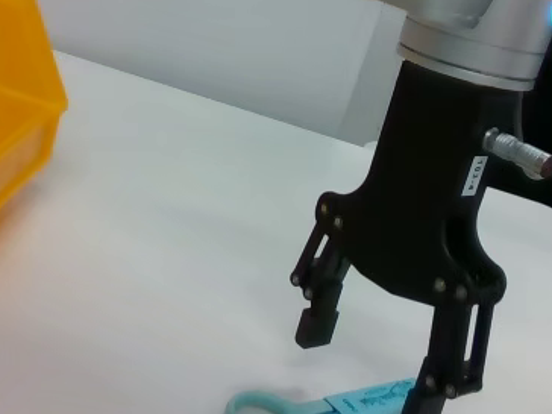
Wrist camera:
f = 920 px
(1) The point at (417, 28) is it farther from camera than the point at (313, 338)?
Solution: No
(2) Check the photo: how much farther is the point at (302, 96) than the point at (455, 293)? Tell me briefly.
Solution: My estimate is 48 cm.
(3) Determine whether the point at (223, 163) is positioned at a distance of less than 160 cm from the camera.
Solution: Yes
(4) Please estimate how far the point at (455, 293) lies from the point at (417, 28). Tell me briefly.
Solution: The distance is about 10 cm.
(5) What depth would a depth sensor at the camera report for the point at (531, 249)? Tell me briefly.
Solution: About 70 cm from the camera.
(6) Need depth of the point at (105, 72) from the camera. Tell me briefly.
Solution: Close to 78 cm.
